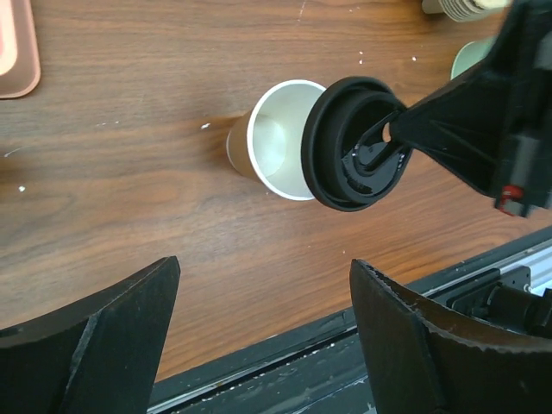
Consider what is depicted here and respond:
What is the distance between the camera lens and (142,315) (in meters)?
0.11

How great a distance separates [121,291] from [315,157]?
13.9 centimetres

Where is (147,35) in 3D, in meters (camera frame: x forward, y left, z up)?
(0.277, 0.111, 0.145)

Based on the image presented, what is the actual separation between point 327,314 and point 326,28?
12.49 inches

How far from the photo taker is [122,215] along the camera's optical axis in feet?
0.93

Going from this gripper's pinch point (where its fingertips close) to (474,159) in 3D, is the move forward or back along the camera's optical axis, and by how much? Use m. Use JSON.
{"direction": "forward", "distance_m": 0.035}

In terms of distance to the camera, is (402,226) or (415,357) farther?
(402,226)

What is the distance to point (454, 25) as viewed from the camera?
436mm

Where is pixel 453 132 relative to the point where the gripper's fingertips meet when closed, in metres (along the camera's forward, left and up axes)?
(0.036, -0.103, 0.067)

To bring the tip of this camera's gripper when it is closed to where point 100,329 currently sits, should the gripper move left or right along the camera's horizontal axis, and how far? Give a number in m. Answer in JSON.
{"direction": "left", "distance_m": 0.037}

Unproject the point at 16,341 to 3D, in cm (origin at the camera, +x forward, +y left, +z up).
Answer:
(6.2, 4.9, -2.4)

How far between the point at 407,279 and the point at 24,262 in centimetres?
41.8

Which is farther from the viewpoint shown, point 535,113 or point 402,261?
point 402,261

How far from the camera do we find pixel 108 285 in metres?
0.28

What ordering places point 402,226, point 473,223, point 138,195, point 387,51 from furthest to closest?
point 473,223, point 402,226, point 387,51, point 138,195

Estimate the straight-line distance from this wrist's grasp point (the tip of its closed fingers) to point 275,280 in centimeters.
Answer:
21.6

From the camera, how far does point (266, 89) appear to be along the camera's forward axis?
0.33m

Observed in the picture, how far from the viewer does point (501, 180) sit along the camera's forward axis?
157 mm

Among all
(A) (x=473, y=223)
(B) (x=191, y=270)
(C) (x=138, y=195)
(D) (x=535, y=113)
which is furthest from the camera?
(A) (x=473, y=223)

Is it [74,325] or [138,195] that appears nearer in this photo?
[74,325]

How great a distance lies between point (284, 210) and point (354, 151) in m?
0.15

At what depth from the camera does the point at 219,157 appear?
0.32 m

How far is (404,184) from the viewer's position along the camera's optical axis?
42.6 cm

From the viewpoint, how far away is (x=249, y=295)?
0.35m

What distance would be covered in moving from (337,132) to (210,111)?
15.5cm

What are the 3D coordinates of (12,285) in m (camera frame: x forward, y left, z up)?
(0.255, 0.206, -0.058)

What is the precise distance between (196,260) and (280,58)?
0.704 feet
